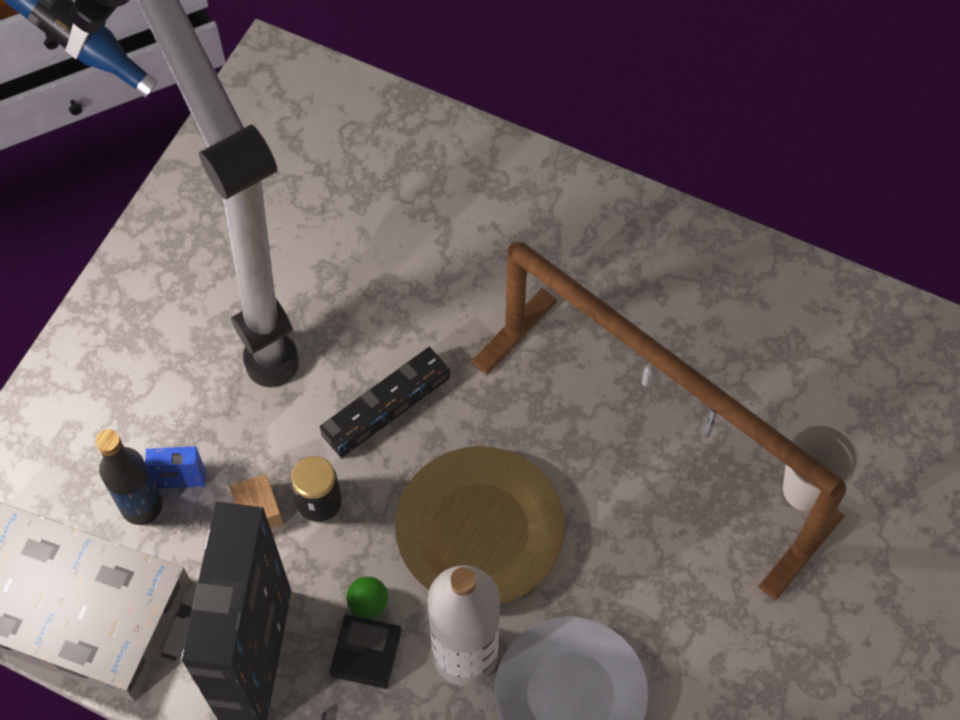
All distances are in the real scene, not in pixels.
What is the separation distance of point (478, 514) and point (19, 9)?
3.124 ft

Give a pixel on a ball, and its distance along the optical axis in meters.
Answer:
(367, 597), 2.156 meters

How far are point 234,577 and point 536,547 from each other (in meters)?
0.501

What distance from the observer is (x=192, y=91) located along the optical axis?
1.836 metres

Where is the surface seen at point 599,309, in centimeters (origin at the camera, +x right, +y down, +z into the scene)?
(15.6, -6.6, 212.1)

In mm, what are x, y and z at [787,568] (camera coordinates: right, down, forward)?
(420, 285, 2219)

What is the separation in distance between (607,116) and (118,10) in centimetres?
108.1

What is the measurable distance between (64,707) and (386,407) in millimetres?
1072

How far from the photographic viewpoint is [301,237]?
246.4cm

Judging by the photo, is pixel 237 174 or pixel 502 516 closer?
pixel 237 174

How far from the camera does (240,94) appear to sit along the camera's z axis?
257.9cm

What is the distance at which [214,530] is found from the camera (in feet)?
6.288

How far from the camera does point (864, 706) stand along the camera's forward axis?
2.148 metres

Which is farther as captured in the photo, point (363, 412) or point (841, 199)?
point (841, 199)

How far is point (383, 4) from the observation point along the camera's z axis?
3665 mm

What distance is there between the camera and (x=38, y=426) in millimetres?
2326

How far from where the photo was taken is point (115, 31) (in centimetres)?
308.2

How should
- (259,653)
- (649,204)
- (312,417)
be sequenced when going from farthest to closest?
1. (649,204)
2. (312,417)
3. (259,653)
